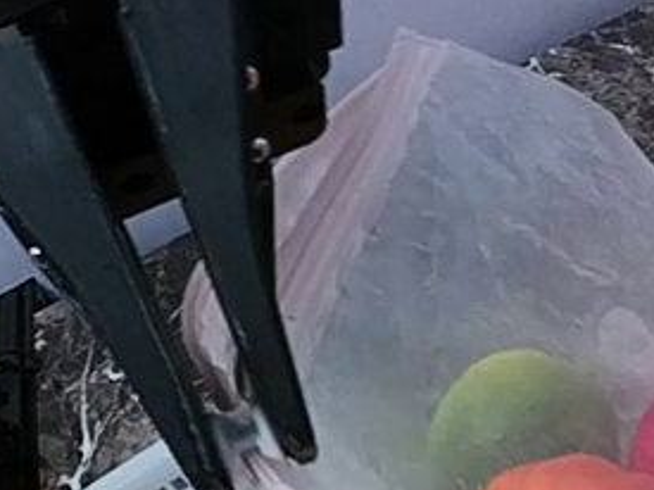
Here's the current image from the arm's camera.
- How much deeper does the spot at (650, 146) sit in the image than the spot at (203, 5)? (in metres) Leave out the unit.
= 0.46
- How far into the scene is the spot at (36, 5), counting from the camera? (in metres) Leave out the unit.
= 0.12
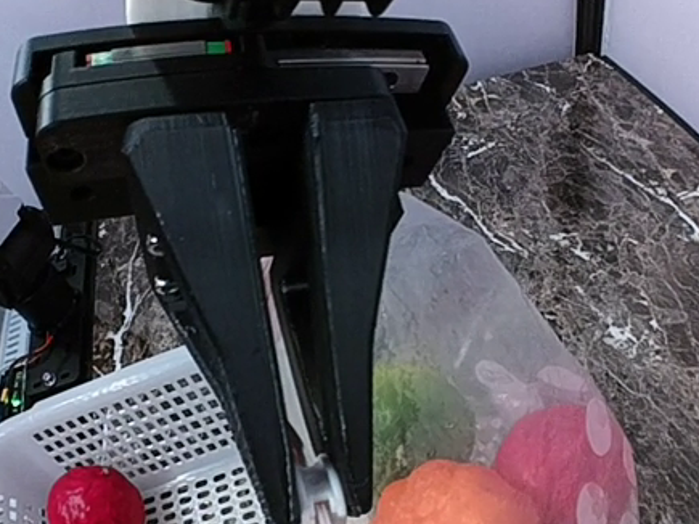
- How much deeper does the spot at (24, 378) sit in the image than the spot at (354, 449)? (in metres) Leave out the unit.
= 0.39
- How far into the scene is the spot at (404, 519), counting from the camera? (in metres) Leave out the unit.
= 0.21
